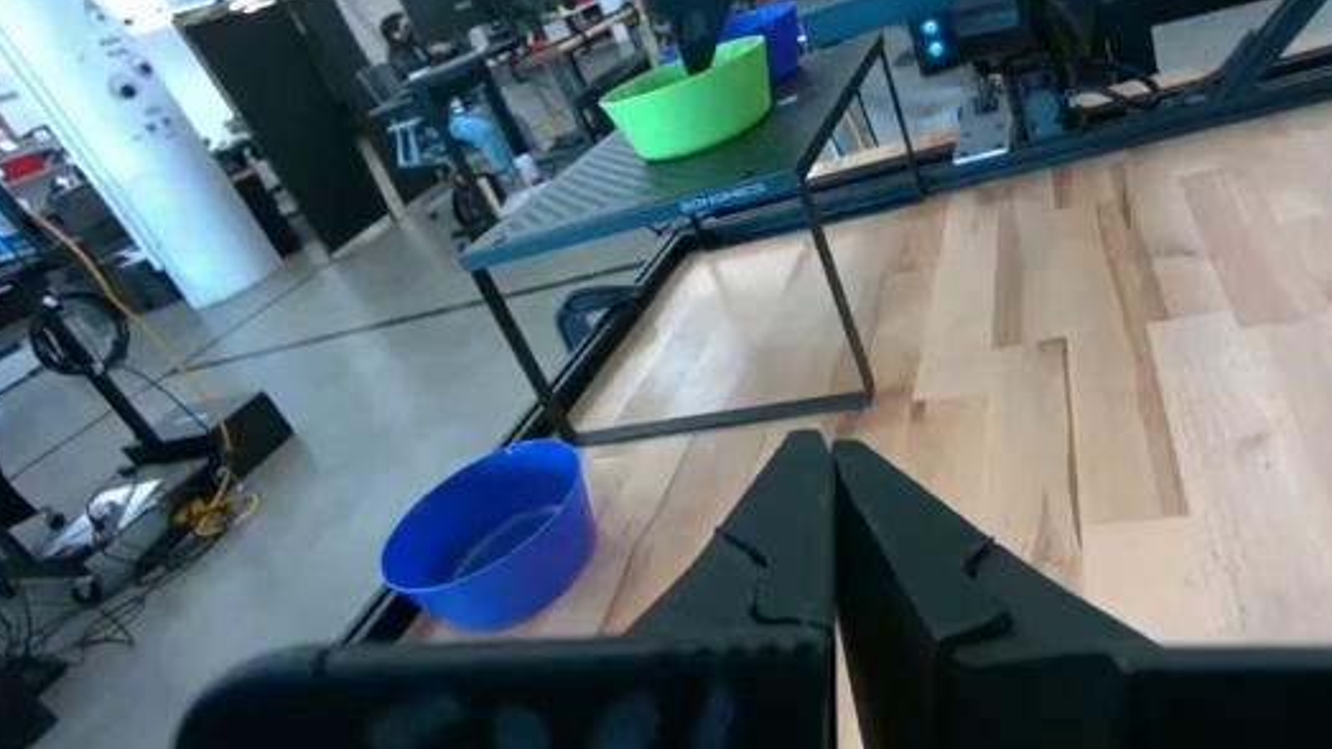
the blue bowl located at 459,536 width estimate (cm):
11.4
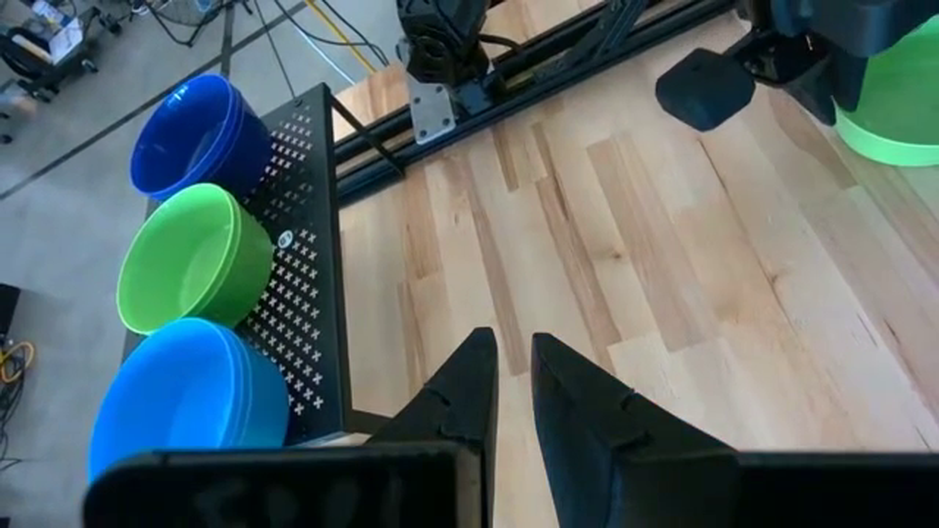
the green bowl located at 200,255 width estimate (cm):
11.7
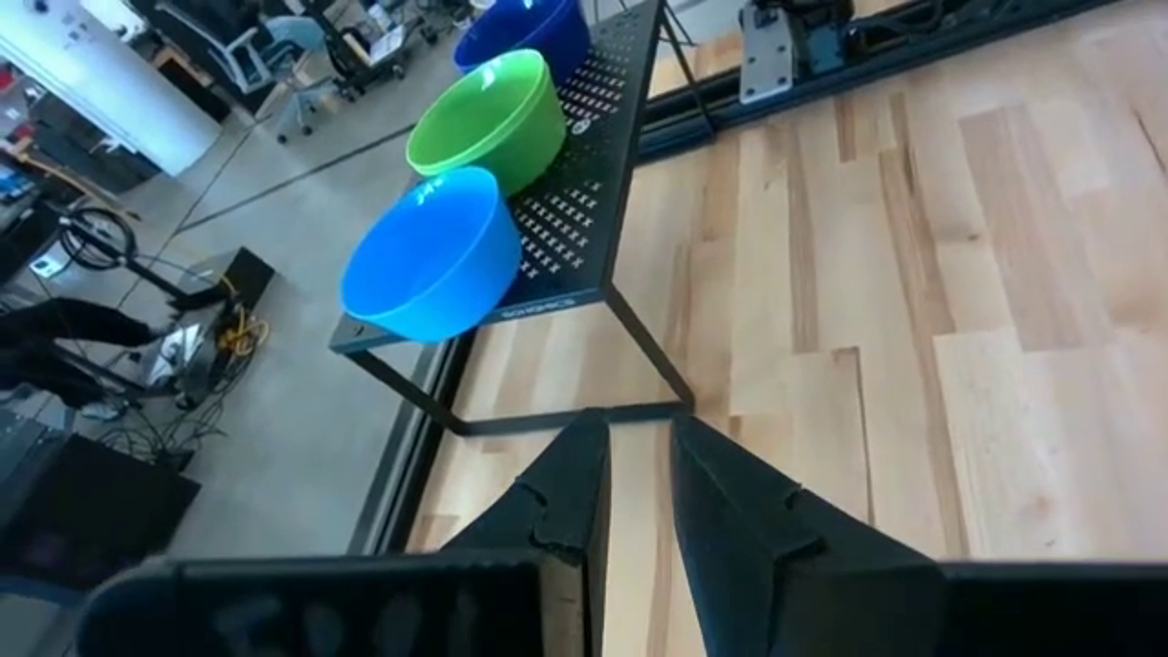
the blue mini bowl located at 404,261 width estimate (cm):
9.9
